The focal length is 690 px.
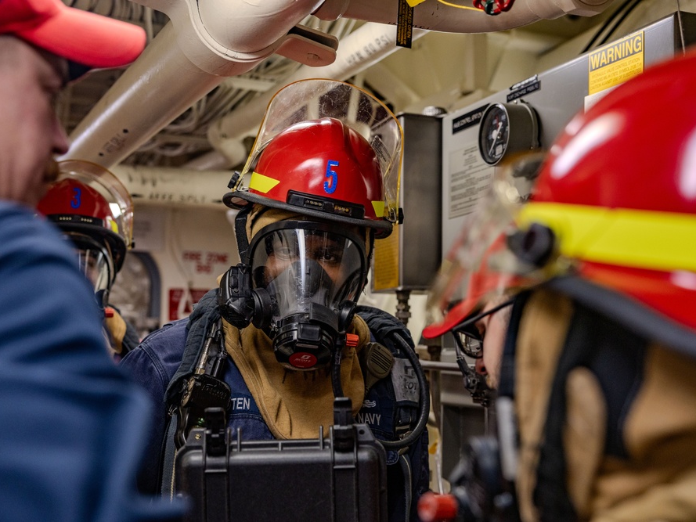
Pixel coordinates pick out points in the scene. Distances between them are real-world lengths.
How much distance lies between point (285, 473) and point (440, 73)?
3.44 m

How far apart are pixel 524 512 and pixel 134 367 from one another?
1363 mm

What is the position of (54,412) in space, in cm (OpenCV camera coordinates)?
(-26, 13, 60)

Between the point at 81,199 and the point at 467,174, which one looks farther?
the point at 81,199

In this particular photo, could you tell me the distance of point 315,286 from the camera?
1.93 m

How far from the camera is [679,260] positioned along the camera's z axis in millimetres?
711

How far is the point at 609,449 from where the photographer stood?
772mm

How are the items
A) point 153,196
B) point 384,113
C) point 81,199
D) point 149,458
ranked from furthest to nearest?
1. point 153,196
2. point 81,199
3. point 384,113
4. point 149,458

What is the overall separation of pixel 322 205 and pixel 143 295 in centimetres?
619

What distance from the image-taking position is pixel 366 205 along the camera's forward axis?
2.05 meters

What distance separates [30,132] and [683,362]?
787 mm

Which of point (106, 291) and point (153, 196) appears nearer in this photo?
point (106, 291)

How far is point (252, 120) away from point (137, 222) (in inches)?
131

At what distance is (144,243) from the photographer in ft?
25.2

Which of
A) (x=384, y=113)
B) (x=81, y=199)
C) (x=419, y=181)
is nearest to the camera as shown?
(x=384, y=113)

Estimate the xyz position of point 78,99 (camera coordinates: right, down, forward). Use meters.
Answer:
(-2.29, -1.38, 5.85)

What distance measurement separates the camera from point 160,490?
1877 millimetres

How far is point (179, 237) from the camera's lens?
7900mm

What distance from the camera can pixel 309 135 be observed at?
81.8 inches

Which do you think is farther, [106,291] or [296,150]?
[106,291]

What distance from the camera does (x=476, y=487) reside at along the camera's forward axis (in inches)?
36.3

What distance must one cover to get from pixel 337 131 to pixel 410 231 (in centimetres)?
87

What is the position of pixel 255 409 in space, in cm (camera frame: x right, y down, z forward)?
(-25, 41, 189)
